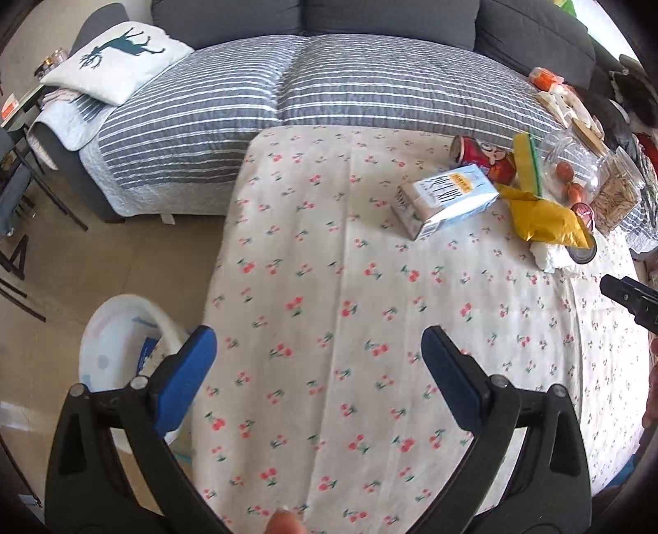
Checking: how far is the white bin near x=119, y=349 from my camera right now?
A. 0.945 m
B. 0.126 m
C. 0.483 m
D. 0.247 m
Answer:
D
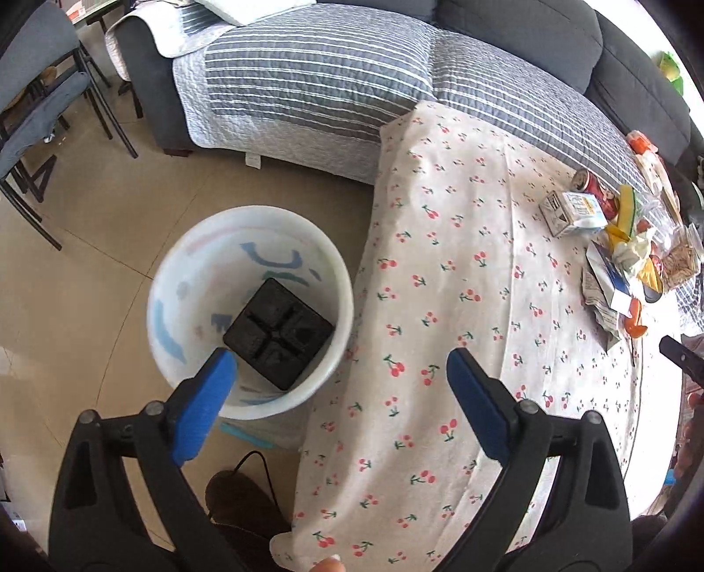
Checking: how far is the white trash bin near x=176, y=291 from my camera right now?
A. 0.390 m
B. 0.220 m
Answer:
B
